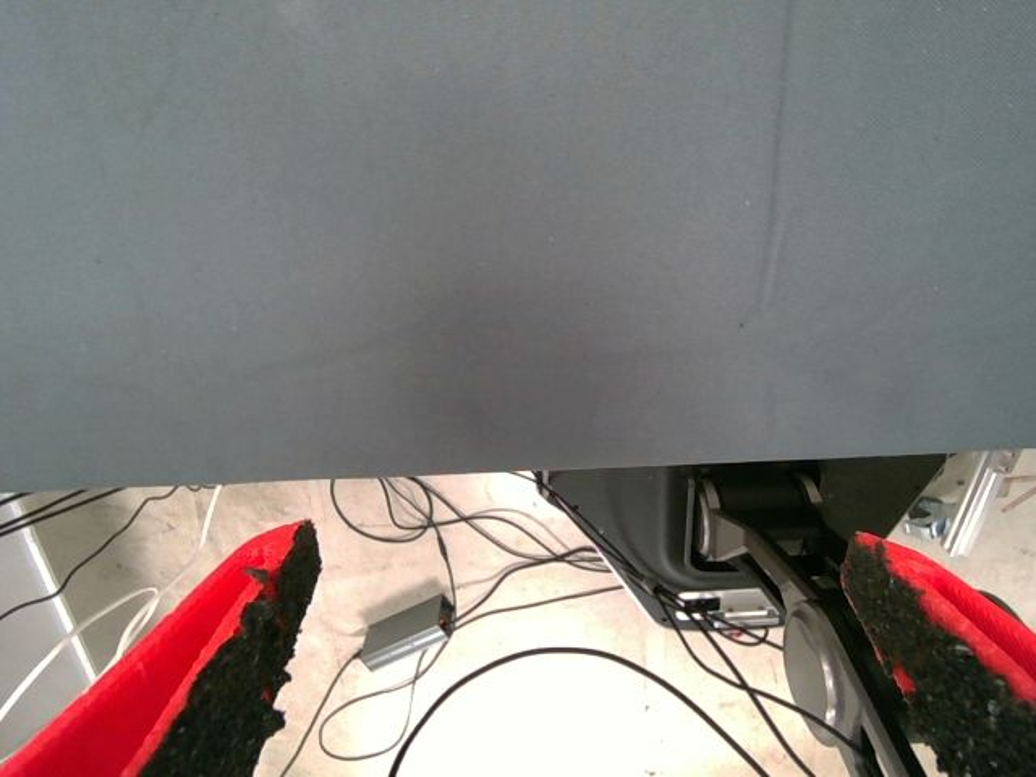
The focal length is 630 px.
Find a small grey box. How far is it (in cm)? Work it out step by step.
Location: (408, 632)
Edge pixels: (361, 654), (452, 612)
Apparent size = √((452 − 361)² + (654 − 612)²) = 100 px
True size ≈ 22.9 cm
Depth = focal length × true size ÷ apparent size = 630 × 22.9 ÷ 100 = 144.3 cm
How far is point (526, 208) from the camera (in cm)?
24.6
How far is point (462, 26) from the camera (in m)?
0.22
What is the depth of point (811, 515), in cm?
90.1
